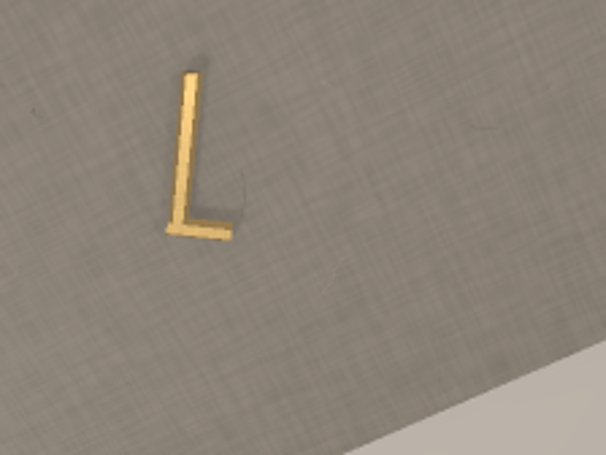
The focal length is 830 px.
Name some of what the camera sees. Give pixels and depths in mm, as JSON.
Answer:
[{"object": "hex key", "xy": [188, 163], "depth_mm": 195}]

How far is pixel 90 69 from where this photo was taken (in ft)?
0.624

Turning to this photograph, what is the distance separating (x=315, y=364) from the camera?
8.58 inches

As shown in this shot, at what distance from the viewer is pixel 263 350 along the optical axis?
216mm

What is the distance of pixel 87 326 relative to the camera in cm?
21.0

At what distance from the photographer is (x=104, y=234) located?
0.665 ft

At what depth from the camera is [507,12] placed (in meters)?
0.194

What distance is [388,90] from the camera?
198 mm

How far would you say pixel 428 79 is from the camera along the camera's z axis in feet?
0.648
